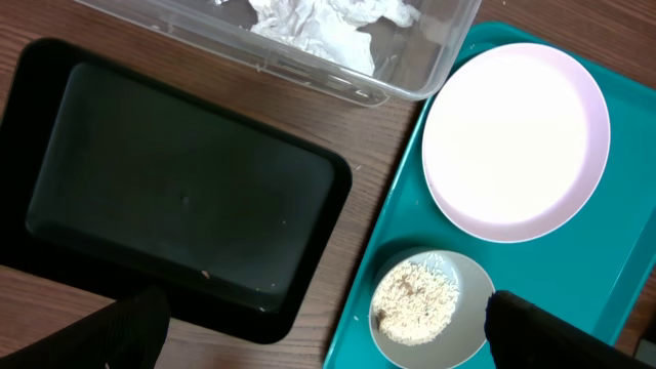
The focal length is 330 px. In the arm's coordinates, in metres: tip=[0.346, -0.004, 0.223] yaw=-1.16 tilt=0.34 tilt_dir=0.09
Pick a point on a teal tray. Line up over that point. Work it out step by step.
Teal tray: pixel (577, 271)
Where the gripper would land: (302, 188)
Gap right in the image ≈ 0.301 m
Gap up in the image ≈ -0.094 m
Image right, in the arm's axes = (cos(yaw), sin(yaw)) = (cos(-1.16), sin(-1.16)) = (0.399, -0.917)
Image up, in the arm's axes = (-sin(yaw), cos(yaw)) = (0.917, 0.399)
Move = gap right * image right + gap up * image up = 0.301 * (0.399, -0.917) + (-0.094) * (0.917, 0.399) = (0.034, -0.314) m
New position = tip + move = (0.346, -0.004) + (0.034, -0.314) = (0.380, -0.318) m
Distance to move = sqrt(0.034^2 + (-0.314)^2) = 0.316 m
Already lined up (within 0.02 m)? 0.316 >= 0.02, so no
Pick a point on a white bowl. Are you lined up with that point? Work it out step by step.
White bowl: pixel (516, 145)
Where the gripper would land: (302, 188)
Gap right in the image ≈ 0.212 m
Gap up in the image ≈ 0.043 m
Image right, in the arm's axes = (cos(yaw), sin(yaw)) = (cos(-1.16), sin(-1.16)) = (0.399, -0.917)
Image up, in the arm's axes = (-sin(yaw), cos(yaw)) = (0.917, 0.399)
Move = gap right * image right + gap up * image up = 0.212 * (0.399, -0.917) + 0.043 * (0.917, 0.399) = (0.124, -0.177) m
New position = tip + move = (0.346, -0.004) + (0.124, -0.177) = (0.470, -0.181) m
Distance to move = sqrt(0.124^2 + (-0.177)^2) = 0.216 m
Lined up (within 0.02 m)? 0.216 >= 0.02, so no
